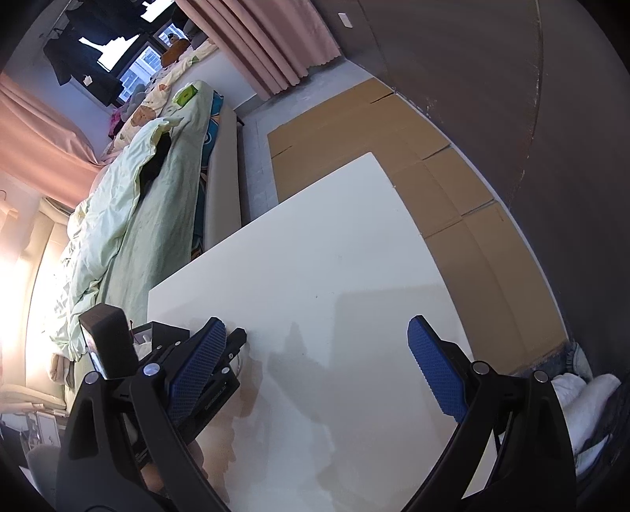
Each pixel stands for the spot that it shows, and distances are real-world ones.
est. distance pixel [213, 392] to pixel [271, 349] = 8 cm
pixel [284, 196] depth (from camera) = 97 cm
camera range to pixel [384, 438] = 14 cm
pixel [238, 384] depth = 17 cm
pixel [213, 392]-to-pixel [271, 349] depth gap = 8 cm
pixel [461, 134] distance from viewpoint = 61 cm
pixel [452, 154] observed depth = 69 cm
